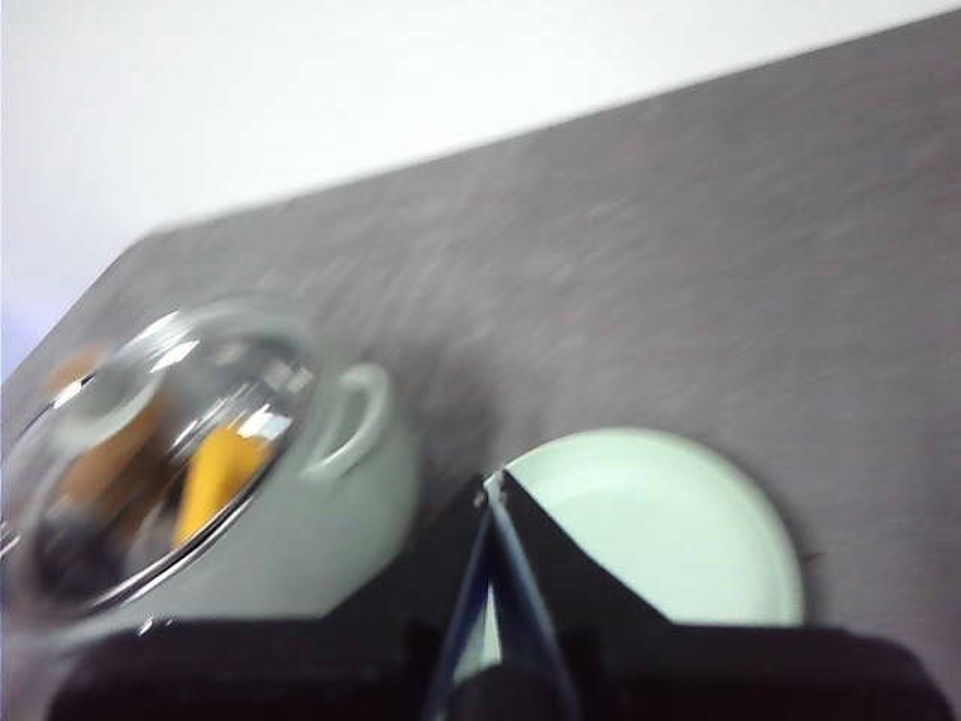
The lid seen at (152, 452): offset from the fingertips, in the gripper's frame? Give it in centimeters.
It's 24.5 centimeters left, 16.9 centimeters down and 31.9 centimeters forward.
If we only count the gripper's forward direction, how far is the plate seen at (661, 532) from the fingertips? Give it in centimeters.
Around 19.8 centimeters forward.
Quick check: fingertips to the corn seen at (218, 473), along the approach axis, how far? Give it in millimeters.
Around 273 millimeters to go.
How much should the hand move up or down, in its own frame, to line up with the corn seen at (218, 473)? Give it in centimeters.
Move 16.0 centimeters down.
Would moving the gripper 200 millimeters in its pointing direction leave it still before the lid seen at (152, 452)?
yes
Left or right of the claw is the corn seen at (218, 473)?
It's left for the corn seen at (218, 473).
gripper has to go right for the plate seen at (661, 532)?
yes
